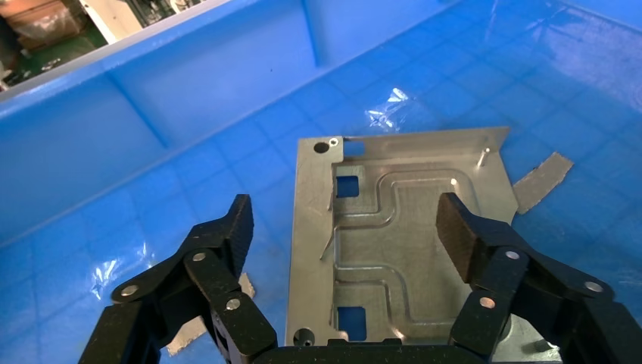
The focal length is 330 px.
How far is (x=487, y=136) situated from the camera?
0.659 feet
